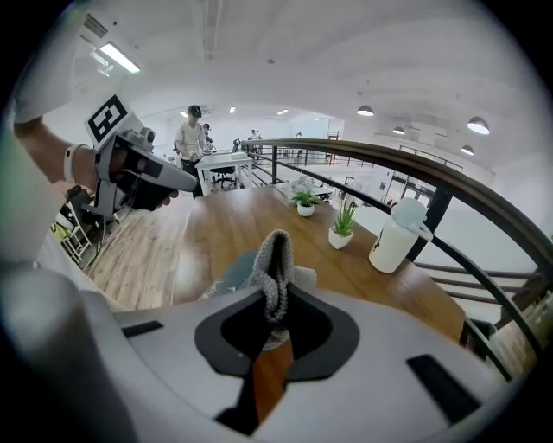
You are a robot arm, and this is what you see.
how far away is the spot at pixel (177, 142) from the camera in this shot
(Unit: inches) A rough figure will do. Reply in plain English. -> I'd say 56 inches.
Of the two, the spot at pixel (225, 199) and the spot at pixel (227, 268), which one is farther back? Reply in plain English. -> Farther: the spot at pixel (225, 199)
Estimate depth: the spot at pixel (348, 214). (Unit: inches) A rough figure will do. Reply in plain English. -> I'd say 12 inches.
